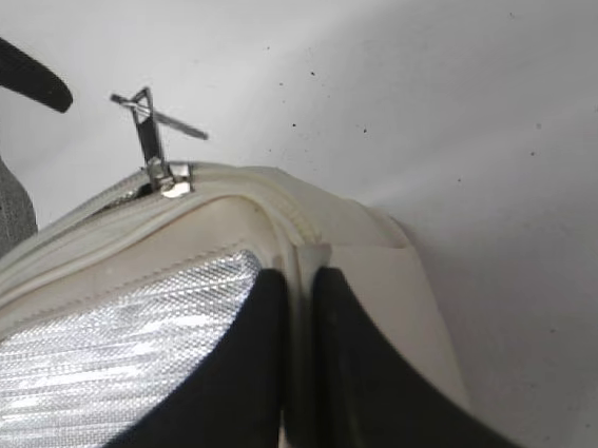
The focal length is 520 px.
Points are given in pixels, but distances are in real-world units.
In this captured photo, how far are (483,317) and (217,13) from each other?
0.702 feet

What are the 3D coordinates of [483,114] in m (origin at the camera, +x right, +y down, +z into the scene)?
(0.082, -0.049, 0.227)

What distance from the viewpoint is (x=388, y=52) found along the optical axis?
0.247m

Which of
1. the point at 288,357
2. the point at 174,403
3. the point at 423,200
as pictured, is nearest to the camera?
the point at 174,403

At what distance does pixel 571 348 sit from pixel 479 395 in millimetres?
43

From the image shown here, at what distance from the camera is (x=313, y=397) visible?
3.93 inches

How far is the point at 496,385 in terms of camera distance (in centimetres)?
22.3

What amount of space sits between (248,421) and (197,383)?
0.013 m

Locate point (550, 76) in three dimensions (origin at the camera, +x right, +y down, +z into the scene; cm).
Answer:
(10.6, -6.2, 21.6)

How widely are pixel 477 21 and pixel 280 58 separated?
10.0 centimetres

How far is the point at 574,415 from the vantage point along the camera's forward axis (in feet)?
0.687

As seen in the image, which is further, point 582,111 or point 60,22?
point 60,22

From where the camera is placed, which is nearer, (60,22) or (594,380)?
(594,380)

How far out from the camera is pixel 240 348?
0.282 feet

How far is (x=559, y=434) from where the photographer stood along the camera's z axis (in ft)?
0.694

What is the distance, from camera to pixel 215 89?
0.952 feet

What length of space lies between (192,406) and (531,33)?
8.49 inches

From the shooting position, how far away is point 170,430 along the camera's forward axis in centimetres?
6.5

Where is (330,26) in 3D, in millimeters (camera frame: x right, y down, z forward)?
(16, -100, 261)

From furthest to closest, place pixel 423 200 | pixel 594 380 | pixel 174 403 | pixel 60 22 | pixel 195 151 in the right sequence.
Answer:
pixel 60 22
pixel 195 151
pixel 423 200
pixel 594 380
pixel 174 403

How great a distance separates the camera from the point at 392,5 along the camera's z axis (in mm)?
247

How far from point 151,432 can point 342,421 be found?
2.4 cm
